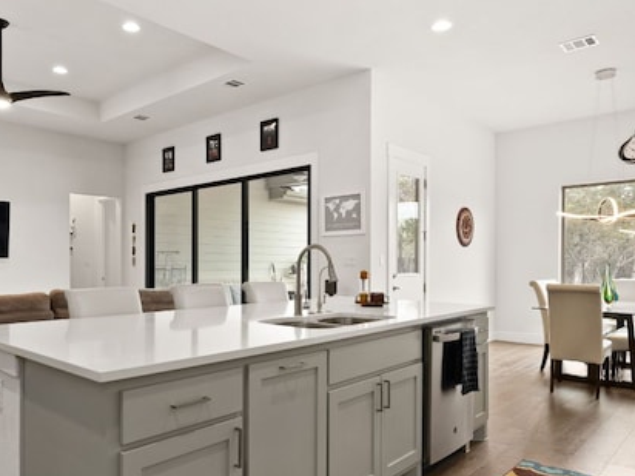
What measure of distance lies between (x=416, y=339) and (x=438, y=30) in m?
2.82

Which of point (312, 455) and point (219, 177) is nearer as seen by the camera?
point (312, 455)

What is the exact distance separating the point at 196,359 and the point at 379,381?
3.71 feet

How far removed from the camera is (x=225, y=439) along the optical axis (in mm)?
1660

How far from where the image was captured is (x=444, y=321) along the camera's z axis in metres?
3.02

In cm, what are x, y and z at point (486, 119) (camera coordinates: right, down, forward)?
(221, -156, 725)

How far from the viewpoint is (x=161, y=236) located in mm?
7725

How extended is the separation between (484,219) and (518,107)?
1615 mm

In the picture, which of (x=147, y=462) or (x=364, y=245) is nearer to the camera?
(x=147, y=462)

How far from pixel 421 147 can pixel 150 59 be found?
3.11 metres

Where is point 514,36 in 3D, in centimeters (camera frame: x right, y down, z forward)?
(162, -168, 461)

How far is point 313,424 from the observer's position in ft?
6.66

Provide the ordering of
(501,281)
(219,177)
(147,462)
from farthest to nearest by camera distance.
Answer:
(501,281) > (219,177) > (147,462)

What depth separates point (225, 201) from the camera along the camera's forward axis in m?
6.75

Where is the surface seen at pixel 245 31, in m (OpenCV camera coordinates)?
(-0.60, -1.69, 4.30)

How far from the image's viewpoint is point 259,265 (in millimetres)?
6432

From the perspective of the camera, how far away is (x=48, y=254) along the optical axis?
718cm

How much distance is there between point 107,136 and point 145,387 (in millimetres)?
7010

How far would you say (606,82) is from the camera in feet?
19.2

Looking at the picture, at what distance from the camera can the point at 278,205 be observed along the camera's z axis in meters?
6.25

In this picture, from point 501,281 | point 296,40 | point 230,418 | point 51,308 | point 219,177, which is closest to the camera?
point 230,418

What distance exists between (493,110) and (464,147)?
0.56 m

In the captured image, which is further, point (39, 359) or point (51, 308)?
point (51, 308)
